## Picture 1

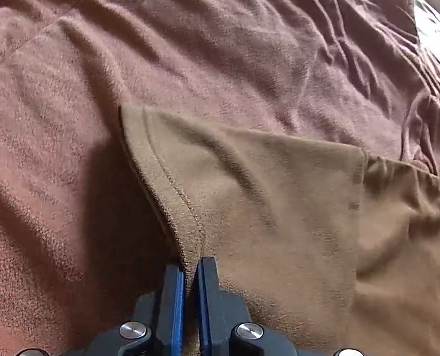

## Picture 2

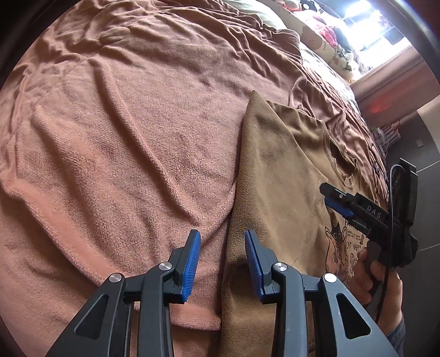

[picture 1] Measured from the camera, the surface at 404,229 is twenty-eight centimetres away.
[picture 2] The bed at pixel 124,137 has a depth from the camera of thirteen centimetres.
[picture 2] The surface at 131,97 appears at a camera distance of fifteen centimetres.
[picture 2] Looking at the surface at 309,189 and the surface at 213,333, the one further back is the surface at 309,189.
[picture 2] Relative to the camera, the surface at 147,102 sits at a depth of sixteen centimetres.
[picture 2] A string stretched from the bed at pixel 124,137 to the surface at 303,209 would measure twenty-two centimetres.
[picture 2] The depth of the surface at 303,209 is twenty centimetres.
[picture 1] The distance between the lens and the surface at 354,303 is twenty-one centimetres.
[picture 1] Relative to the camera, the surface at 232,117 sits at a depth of twenty-four centimetres.
